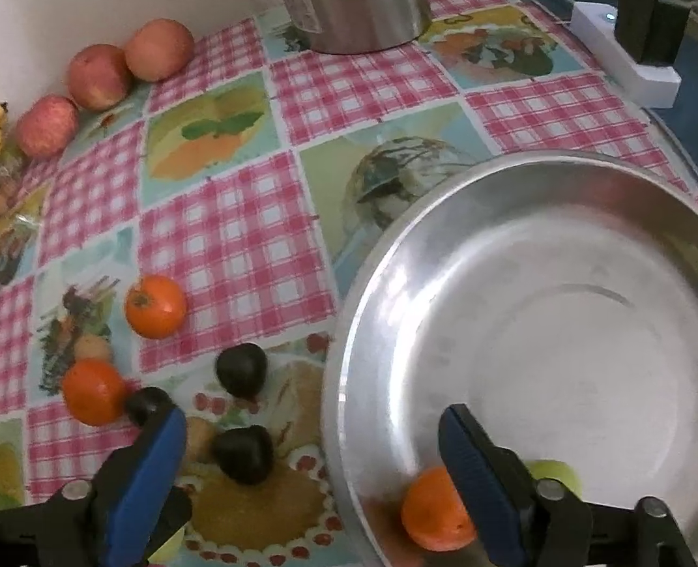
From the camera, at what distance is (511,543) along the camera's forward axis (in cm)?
5.9

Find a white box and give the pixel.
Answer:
(650, 84)

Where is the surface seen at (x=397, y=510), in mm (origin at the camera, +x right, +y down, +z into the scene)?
(22, 91, 143)

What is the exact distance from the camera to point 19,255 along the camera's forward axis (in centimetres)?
28.5

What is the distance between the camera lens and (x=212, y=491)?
0.566 feet

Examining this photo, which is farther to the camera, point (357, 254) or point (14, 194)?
point (14, 194)

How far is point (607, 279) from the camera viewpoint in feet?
0.579

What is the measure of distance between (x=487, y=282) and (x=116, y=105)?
41.0 cm

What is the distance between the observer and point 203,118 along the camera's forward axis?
0.291 metres

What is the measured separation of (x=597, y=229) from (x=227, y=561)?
0.255 metres

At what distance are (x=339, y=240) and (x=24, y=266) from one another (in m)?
0.296

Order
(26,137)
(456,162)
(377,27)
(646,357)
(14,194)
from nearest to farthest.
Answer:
1. (646,357)
2. (456,162)
3. (377,27)
4. (26,137)
5. (14,194)

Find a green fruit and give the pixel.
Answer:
(562,476)

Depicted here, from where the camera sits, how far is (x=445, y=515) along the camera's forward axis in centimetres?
12.5

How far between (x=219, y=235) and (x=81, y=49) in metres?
0.341

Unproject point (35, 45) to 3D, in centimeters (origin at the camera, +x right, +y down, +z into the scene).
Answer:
(-34.7, -28.5, 29.0)

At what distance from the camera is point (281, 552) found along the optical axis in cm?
15.4

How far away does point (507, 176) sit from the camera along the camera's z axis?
180 mm

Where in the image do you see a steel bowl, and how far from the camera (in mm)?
[572,339], 170 mm

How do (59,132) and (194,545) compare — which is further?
(59,132)
